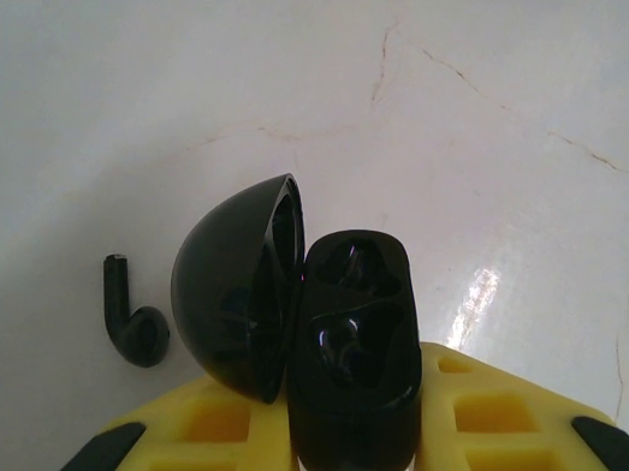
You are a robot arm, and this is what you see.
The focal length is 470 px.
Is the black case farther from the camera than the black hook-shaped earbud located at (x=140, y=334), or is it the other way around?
black hook-shaped earbud
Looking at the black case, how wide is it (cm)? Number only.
4.5
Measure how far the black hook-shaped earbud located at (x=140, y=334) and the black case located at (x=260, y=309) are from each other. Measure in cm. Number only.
7.5
